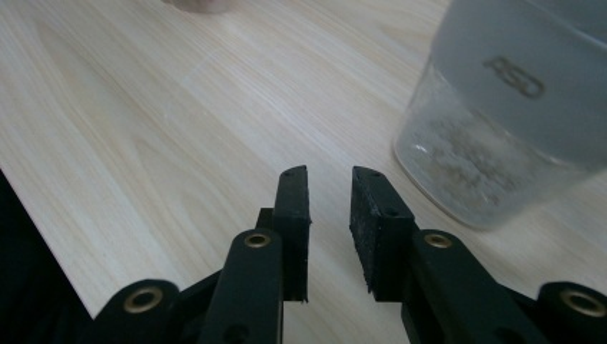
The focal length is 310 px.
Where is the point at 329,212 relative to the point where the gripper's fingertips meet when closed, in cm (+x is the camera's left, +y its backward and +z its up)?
(-0.5, -5.0, -1.3)

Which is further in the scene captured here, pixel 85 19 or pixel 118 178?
pixel 85 19

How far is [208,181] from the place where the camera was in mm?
172

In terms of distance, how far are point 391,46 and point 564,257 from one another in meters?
0.158

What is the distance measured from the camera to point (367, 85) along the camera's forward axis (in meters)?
0.200

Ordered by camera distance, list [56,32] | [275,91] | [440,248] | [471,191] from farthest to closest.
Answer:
[56,32]
[275,91]
[471,191]
[440,248]

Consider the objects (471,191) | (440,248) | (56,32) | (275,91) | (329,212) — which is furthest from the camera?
(56,32)

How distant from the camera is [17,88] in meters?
0.204

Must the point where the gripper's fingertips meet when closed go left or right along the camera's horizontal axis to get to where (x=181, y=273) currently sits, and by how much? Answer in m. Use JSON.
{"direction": "left", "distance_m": 0.068}

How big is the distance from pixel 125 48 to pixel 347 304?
0.728 ft

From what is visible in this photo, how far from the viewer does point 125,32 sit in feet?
0.741

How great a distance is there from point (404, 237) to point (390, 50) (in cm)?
17.4

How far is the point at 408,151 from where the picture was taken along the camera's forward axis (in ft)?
0.517

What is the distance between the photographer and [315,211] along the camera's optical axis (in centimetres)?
16.3

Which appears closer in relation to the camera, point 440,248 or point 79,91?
point 440,248

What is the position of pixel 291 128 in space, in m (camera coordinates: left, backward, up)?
(0.007, -0.186, 0.027)

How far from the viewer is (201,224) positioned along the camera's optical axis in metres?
0.161

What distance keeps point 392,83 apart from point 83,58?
213mm

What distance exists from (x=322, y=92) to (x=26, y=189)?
179mm

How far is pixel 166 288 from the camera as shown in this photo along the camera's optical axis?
60 mm

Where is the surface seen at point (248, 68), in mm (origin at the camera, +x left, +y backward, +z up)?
(36, -208, 70)

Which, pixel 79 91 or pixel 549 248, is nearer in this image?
pixel 549 248

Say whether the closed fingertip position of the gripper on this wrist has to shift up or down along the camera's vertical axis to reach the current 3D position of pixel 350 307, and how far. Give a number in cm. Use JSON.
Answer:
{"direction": "down", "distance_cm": 5.4}

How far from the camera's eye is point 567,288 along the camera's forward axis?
59 millimetres

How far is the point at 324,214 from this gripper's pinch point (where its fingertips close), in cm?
5.2

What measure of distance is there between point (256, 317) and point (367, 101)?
0.166 m

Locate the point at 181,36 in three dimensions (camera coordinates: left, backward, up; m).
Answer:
(0.087, -0.223, 0.098)
